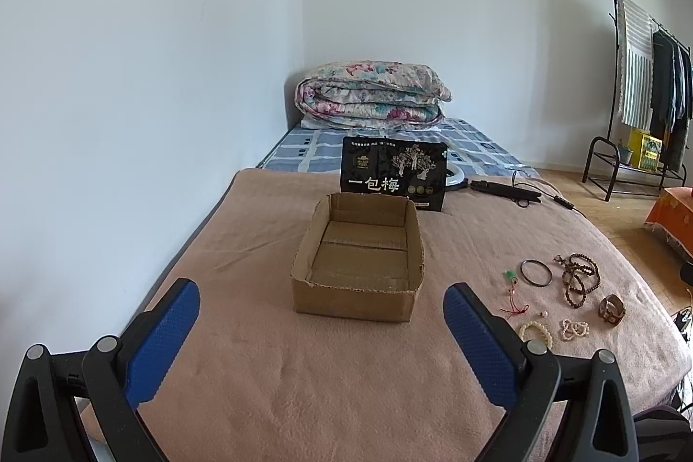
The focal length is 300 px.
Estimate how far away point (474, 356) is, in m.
0.08
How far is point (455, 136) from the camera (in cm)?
132.6
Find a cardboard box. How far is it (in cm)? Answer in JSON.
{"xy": [358, 264], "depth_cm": 47.3}
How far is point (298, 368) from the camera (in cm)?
30.9
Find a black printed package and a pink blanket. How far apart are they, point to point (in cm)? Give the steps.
Black printed package: at (408, 170), depth ≈ 62.9 cm
Pink blanket: at (382, 410), depth ≈ 25.3 cm
Difference across the image ≈ 31.8 cm
Depth difference = 62.9 - 25.3 = 37.6 cm
Straight-line distance = √(difference across the image² + depth difference²) = √(31.8² + 37.6²) = 49.2 cm
